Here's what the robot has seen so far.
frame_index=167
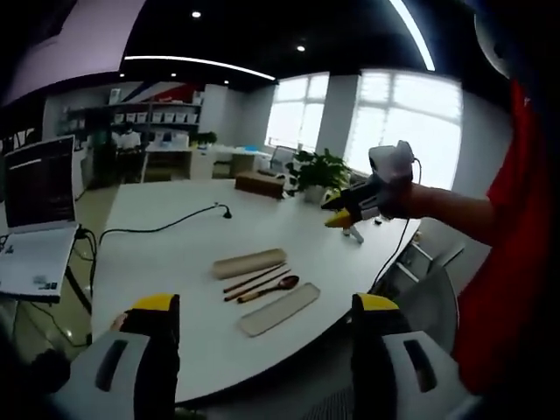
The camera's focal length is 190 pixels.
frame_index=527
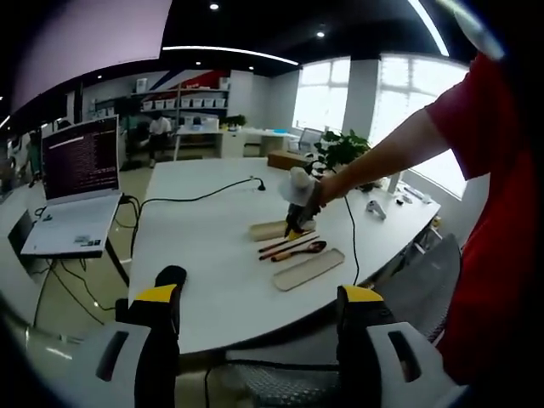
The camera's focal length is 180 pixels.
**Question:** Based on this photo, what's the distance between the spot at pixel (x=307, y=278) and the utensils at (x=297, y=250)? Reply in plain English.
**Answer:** About 105 mm, straight-line.

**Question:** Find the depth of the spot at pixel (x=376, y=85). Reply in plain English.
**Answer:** 2147 mm from the camera.

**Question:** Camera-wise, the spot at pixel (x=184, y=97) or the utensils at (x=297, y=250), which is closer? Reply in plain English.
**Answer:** Closer: the utensils at (x=297, y=250)

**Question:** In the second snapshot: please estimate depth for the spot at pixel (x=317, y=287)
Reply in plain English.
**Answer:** Looks like 392 mm.

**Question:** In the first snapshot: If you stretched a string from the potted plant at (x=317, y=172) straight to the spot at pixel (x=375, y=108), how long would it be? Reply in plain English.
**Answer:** It's about 2294 mm.

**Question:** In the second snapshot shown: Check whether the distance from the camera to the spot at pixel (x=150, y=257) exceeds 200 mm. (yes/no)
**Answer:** Yes.

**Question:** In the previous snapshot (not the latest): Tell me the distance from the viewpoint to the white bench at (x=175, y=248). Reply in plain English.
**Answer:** Looks like 516 mm.

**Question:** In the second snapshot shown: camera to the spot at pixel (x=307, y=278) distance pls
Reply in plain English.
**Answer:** The spot at pixel (x=307, y=278) sits about 414 mm away.

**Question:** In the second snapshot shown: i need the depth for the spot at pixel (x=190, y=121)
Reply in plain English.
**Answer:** I'd estimate 3482 mm.

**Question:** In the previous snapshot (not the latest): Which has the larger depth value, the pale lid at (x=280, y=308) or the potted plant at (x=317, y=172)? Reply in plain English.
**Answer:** The potted plant is more distant.

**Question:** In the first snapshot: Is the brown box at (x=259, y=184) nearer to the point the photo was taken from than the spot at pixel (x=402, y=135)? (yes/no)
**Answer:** Yes.

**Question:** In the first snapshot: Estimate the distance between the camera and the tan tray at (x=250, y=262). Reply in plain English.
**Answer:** Close to 532 mm.

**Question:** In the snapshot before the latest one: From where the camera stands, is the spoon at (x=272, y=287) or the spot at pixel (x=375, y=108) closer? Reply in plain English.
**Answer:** The spoon at (x=272, y=287) is closest.

